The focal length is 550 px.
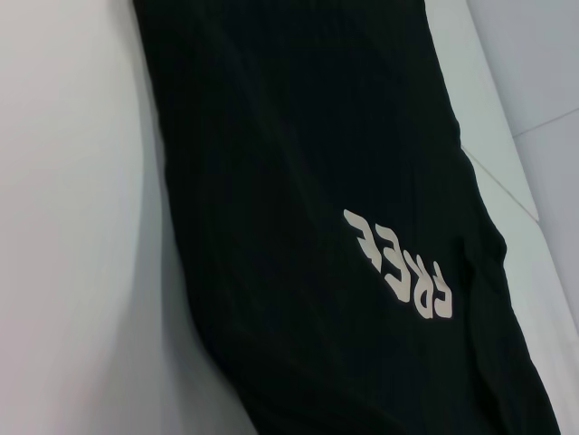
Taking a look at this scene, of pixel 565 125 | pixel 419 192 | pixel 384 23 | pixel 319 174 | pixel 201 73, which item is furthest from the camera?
pixel 565 125

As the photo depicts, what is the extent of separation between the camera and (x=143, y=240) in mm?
208

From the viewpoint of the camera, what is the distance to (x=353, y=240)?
336 mm

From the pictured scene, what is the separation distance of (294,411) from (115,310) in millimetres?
87

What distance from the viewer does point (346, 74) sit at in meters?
0.436

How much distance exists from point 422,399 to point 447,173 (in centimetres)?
28.6

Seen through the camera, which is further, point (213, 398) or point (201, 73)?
point (201, 73)

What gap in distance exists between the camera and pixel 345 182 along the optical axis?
368 mm

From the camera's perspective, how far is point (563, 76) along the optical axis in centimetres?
100.8

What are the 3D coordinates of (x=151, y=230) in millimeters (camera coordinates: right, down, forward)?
(-51, 4, 213)

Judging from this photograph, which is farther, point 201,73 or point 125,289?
point 201,73

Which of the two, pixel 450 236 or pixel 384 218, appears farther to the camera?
pixel 450 236

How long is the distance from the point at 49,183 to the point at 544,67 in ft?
3.465

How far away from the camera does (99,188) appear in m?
0.200

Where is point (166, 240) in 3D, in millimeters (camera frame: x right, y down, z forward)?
(-46, 8, 218)

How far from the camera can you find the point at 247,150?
10.08 inches

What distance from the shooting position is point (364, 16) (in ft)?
1.722

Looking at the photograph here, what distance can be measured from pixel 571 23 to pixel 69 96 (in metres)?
1.073

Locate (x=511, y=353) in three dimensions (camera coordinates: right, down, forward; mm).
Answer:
(205, 119, 501)

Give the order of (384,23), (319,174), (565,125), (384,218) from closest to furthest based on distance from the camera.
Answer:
(319,174)
(384,218)
(384,23)
(565,125)

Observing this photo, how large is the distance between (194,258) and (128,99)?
0.072 meters

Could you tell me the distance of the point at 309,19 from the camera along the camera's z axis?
41.5 centimetres

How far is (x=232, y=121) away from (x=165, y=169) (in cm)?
4.1
